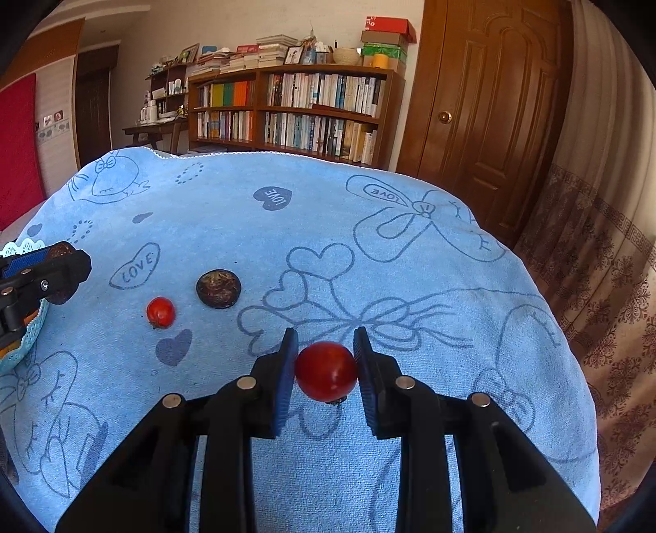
[request] Report the depth value at the spot at (249,65). A rough figure will do.
[reply] 112 centimeters
[request] Next, the distance between the spot at (329,191) and the spot at (418,385). A rough figure will do.
[reply] 39 centimeters
[request] If I'm looking through this camera, how far away is the spot at (305,109)? A rough figure will do.
[reply] 118 centimeters
[request] Am I right that the spot at (340,422) is closer to the camera than the spot at (329,191), or not? Answer yes or no.
[reply] yes
[request] The spot at (336,191) is it farther from camera than the spot at (233,454)? Answer yes or no.
[reply] yes
[request] How far away does the spot at (418,385) sit from the point where this was shot? A rough figure will do.
[reply] 7 centimeters
[request] Work out how far the spot at (233,454) is from the spot at (340,422). A rough figure will do.
[reply] 12 centimeters
